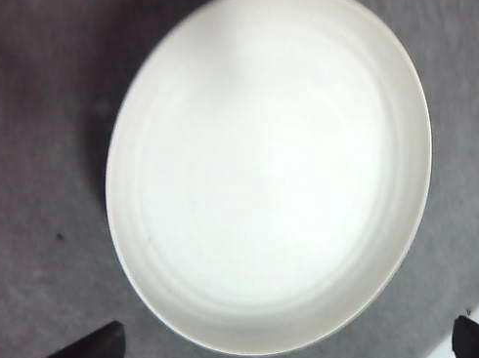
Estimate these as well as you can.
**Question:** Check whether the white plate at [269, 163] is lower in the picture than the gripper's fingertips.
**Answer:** no

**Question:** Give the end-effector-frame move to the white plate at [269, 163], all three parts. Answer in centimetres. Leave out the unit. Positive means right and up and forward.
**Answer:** -1.4, +1.3, +15.6

